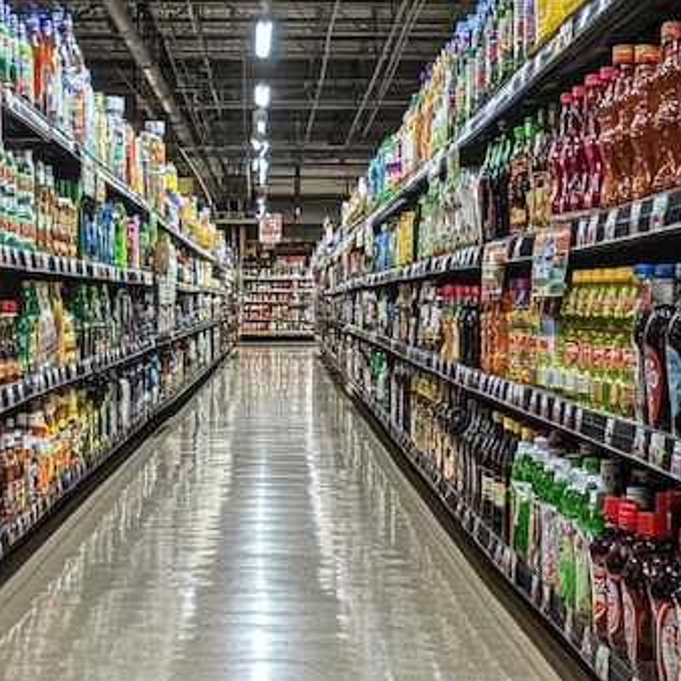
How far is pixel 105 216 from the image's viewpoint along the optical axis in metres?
6.46

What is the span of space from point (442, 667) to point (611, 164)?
144 cm

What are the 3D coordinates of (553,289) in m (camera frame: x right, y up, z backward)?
(0.56, 0.13, -3.08)

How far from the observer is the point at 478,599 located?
4016mm

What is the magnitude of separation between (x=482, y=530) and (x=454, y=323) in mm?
1151

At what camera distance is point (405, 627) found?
12.0 feet

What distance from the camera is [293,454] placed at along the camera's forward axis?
309 inches

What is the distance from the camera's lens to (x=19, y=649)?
3320 mm

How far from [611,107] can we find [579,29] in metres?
0.22

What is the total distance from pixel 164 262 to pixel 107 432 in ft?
8.92

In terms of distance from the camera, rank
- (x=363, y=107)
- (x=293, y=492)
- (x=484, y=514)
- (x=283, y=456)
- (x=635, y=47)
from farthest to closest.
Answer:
(x=363, y=107), (x=283, y=456), (x=293, y=492), (x=484, y=514), (x=635, y=47)

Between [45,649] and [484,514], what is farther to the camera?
[484,514]

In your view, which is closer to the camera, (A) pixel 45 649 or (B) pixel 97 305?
(A) pixel 45 649

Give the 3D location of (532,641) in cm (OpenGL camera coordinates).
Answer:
(57, -90, -350)

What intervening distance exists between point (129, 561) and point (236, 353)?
20.0 meters

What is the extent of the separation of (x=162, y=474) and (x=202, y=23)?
12.5 metres

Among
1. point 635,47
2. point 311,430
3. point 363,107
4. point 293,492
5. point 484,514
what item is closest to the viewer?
point 635,47

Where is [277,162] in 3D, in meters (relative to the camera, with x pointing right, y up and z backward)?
(-1.68, 4.70, -30.64)

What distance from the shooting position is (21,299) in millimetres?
4705

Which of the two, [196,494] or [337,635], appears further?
[196,494]

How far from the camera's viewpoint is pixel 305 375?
54.2 feet

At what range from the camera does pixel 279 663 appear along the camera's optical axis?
3255 millimetres

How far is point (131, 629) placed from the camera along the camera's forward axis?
3.56m
